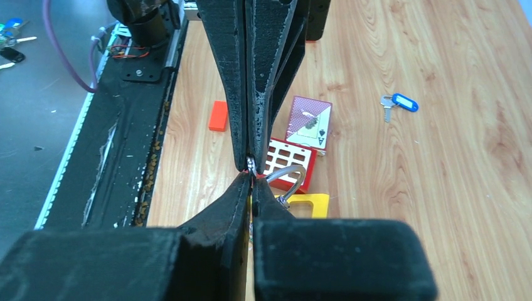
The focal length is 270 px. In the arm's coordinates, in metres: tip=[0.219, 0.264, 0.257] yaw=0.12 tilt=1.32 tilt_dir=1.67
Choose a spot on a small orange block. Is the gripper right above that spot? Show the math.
Small orange block: at (218, 115)
Going straight down, the gripper lands at: (252, 181)
Error right in the image ≈ -0.053 m
Error up in the image ≈ 0.190 m
Image right, in the arm's axes = (cos(yaw), sin(yaw)) = (cos(0.12), sin(0.12)) = (0.993, 0.120)
Image up, in the arm's axes = (-sin(yaw), cos(yaw)) = (-0.120, 0.993)
Move = error right * image right + error up * image up = -0.053 * (0.993, 0.120) + 0.190 * (-0.120, 0.993) = (-0.075, 0.182) m
Goal = tip + move = (0.219, 0.264) + (-0.075, 0.182) = (0.144, 0.446) m
Length of the move = sqrt((-0.075)^2 + 0.182^2) = 0.197 m
Lined up (within 0.02 m)? 0.197 >= 0.02, so no
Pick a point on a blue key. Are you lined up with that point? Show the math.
Blue key: at (401, 100)
Going straight down, the gripper lands at: (252, 181)
Error right in the image ≈ 0.258 m
Error up in the image ≈ 0.226 m
Image right, in the arm's axes = (cos(yaw), sin(yaw)) = (cos(0.12), sin(0.12)) = (0.993, 0.120)
Image up, in the arm's axes = (-sin(yaw), cos(yaw)) = (-0.120, 0.993)
Move = error right * image right + error up * image up = 0.258 * (0.993, 0.120) + 0.226 * (-0.120, 0.993) = (0.229, 0.255) m
Goal = tip + move = (0.219, 0.264) + (0.229, 0.255) = (0.448, 0.519) m
Length of the move = sqrt(0.229^2 + 0.255^2) = 0.343 m
Lined up (within 0.02 m)? 0.343 >= 0.02, so no
